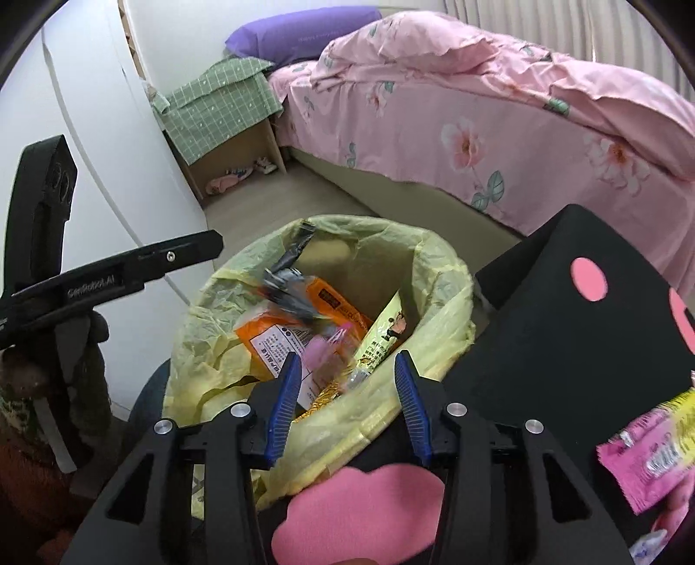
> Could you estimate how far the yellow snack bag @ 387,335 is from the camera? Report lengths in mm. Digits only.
219
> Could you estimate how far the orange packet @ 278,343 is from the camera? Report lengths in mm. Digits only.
216
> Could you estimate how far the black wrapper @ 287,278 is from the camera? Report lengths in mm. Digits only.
241
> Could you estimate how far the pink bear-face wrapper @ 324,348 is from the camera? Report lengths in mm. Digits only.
215
